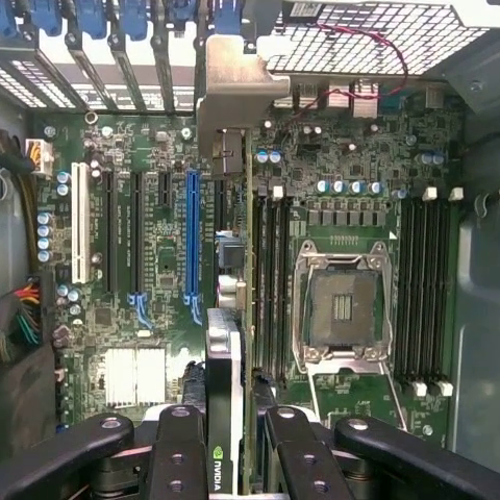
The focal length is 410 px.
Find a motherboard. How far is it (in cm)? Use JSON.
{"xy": [138, 214], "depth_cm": 30.3}
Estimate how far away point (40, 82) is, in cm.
23.9
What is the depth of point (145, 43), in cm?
19.4
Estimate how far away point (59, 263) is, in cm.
30.5
